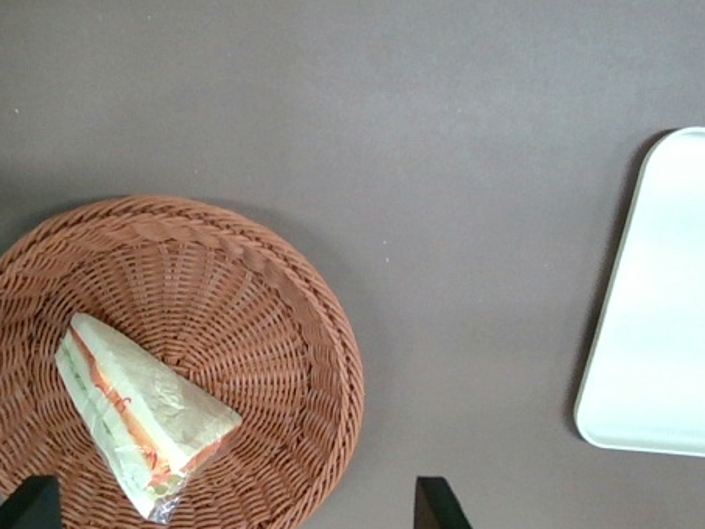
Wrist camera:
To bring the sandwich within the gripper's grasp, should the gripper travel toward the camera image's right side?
no

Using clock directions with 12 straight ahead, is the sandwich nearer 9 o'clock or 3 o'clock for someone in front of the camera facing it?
3 o'clock

